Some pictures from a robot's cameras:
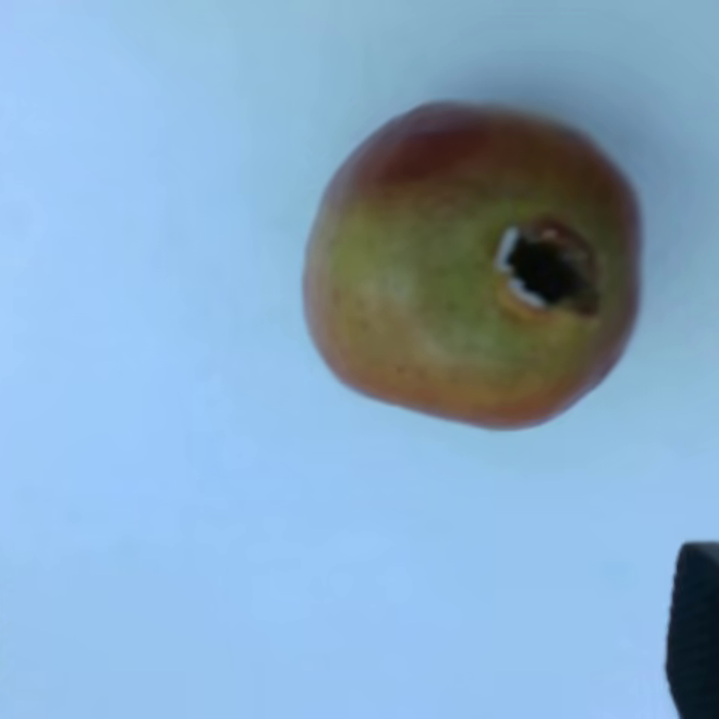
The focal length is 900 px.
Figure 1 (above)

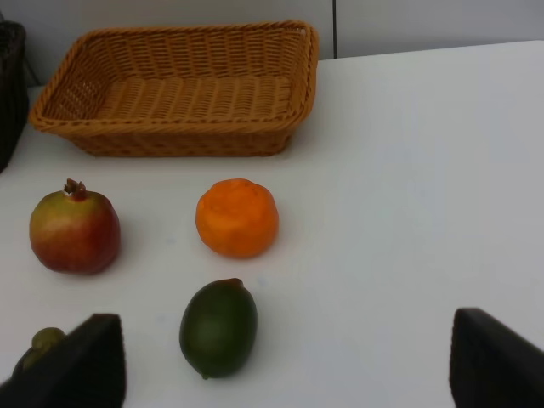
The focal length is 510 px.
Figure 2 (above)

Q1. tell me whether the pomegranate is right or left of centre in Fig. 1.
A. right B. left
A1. A.

